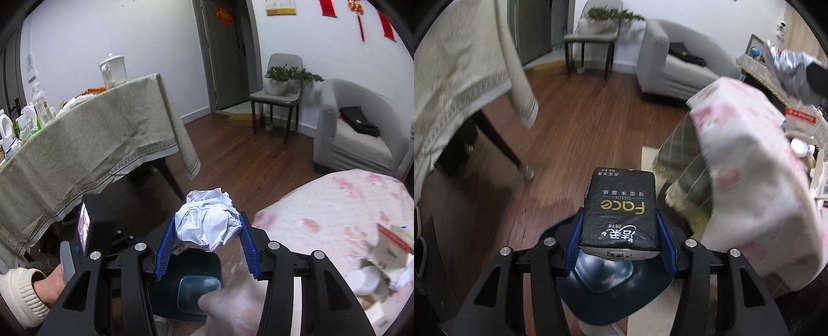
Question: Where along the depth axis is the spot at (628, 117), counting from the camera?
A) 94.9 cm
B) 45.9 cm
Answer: A) 94.9 cm

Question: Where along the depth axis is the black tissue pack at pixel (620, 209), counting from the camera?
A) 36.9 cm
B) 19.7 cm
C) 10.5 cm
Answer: C) 10.5 cm

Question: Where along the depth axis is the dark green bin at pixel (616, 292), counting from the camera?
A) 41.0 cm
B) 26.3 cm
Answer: A) 41.0 cm

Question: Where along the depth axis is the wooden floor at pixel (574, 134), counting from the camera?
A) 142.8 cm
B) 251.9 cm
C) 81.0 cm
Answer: C) 81.0 cm

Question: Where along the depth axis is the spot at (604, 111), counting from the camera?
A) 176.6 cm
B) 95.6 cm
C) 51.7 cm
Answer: B) 95.6 cm

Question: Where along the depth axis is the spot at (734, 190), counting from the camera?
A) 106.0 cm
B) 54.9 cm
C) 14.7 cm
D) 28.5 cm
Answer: C) 14.7 cm

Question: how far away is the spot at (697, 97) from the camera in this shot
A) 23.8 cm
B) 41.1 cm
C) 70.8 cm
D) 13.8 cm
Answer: A) 23.8 cm

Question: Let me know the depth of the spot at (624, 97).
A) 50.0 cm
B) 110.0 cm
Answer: B) 110.0 cm

